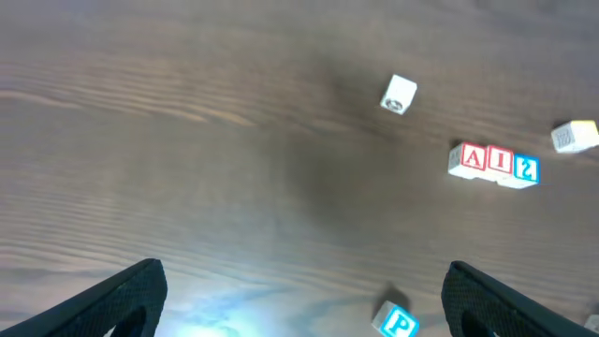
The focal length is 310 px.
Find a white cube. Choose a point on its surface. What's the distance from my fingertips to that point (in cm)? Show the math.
Where the fingertips would meet: at (298, 276), depth ≈ 9.5 cm
White cube: at (398, 97), depth ≈ 36.4 cm
Forward = object depth - fingertip depth = 36.4 - 9.5 = 26.9 cm
Right of the fingertips ≈ 11.6 cm
Down from the fingertips ≈ -11.9 cm
Total distance = sqrt(forward^2 + right^2 + down^2) = sqrt(26.9^2 + 11.6^2 + (-11.9)^2) = 31.6 cm
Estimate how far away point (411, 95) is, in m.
0.364
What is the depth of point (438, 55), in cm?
41.9
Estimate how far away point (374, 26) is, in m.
0.427
